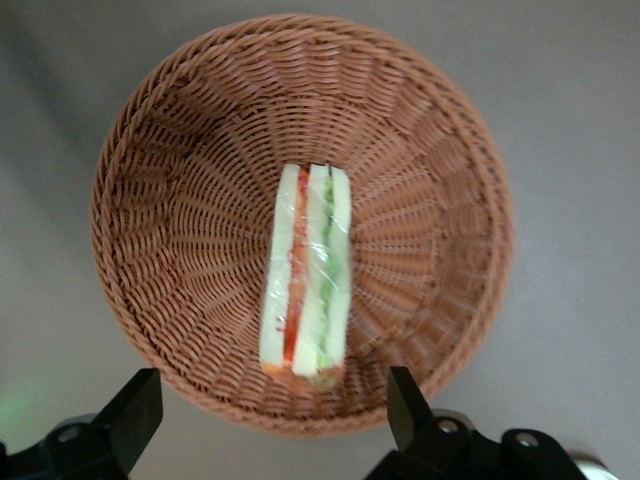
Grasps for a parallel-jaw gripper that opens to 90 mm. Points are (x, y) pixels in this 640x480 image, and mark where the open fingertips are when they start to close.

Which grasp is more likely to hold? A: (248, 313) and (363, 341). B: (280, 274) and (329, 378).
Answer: A

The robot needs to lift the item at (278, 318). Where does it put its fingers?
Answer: [[239, 312], [372, 308]]

